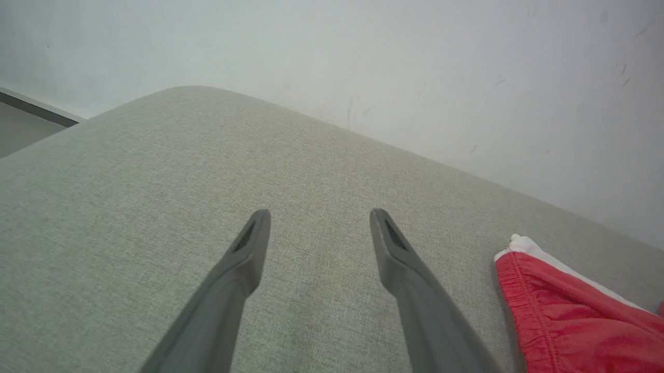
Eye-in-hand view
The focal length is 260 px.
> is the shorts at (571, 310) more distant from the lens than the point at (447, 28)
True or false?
false
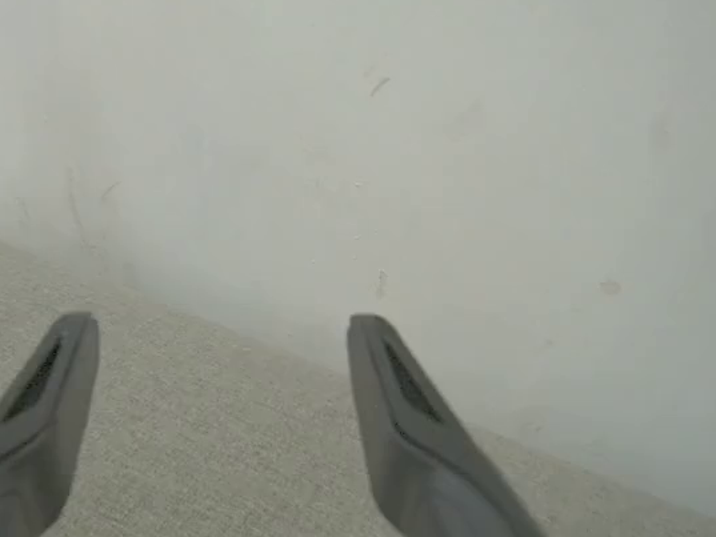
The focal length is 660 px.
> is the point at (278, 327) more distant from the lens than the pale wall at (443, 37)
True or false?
true
